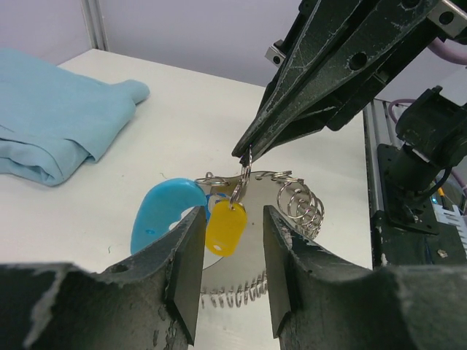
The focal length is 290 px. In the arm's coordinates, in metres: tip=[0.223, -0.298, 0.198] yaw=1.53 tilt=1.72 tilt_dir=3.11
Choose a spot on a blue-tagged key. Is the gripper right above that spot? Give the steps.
Blue-tagged key: at (169, 198)
Where the gripper would land: (230, 248)
Offset right in the image ~ -0.038 m
Offset up in the image ~ 0.021 m
Image right, in the arm's axes = (cos(yaw), sin(yaw)) = (cos(1.53), sin(1.53)) = (0.041, 0.999)
Image up, in the arm's axes = (-sin(yaw), cos(yaw)) = (-0.999, 0.041)
Move = offset right * image right + offset up * image up = -0.038 * (0.041, 0.999) + 0.021 * (-0.999, 0.041) = (-0.023, -0.037) m
New position = tip + move = (0.223, -0.298) + (-0.023, -0.037) = (0.200, -0.335) m
Length of the move = sqrt((-0.023)**2 + (-0.037)**2) = 0.044 m
Lined up (within 0.02 m)? 0.044 >= 0.02, so no
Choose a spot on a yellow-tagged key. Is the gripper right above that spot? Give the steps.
Yellow-tagged key: at (228, 222)
Where the gripper would land: (230, 248)
Offset right in the image ~ -0.001 m
Offset up in the image ~ 0.008 m
Image right, in the arm's axes = (cos(yaw), sin(yaw)) = (cos(1.53), sin(1.53)) = (0.041, 0.999)
Image up, in the arm's axes = (-sin(yaw), cos(yaw)) = (-0.999, 0.041)
Move = offset right * image right + offset up * image up = -0.001 * (0.041, 0.999) + 0.008 * (-0.999, 0.041) = (-0.008, -0.001) m
New position = tip + move = (0.223, -0.298) + (-0.008, -0.001) = (0.215, -0.299) m
Length of the move = sqrt((-0.008)**2 + (-0.001)**2) = 0.008 m
Lined up (within 0.02 m)? 0.008 < 0.02, so yes
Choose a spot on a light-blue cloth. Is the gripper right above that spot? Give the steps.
Light-blue cloth: at (62, 117)
Where the gripper would land: (230, 248)
Offset right in the image ~ -0.261 m
Offset up in the image ~ 0.293 m
Image right, in the arm's axes = (cos(yaw), sin(yaw)) = (cos(1.53), sin(1.53)) = (0.041, 0.999)
Image up, in the arm's axes = (-sin(yaw), cos(yaw)) = (-0.999, 0.041)
Move = offset right * image right + offset up * image up = -0.261 * (0.041, 0.999) + 0.293 * (-0.999, 0.041) = (-0.303, -0.249) m
New position = tip + move = (0.223, -0.298) + (-0.303, -0.249) = (-0.080, -0.547) m
Length of the move = sqrt((-0.303)**2 + (-0.249)**2) = 0.392 m
Lined up (within 0.02 m)? 0.392 >= 0.02, so no
